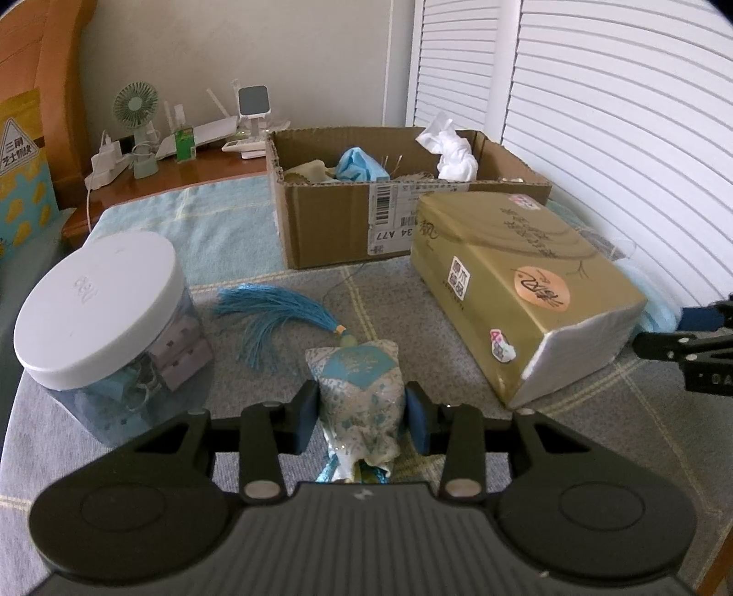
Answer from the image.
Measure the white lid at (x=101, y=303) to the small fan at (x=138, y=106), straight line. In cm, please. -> 64.9 cm
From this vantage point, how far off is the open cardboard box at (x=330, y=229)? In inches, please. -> 8.9 in
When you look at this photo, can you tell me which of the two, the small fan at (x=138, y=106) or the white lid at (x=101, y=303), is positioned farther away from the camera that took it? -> the small fan
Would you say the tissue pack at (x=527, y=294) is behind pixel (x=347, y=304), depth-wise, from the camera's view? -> no
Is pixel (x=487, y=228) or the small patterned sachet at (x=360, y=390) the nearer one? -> the small patterned sachet at (x=360, y=390)
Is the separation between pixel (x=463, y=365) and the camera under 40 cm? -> yes
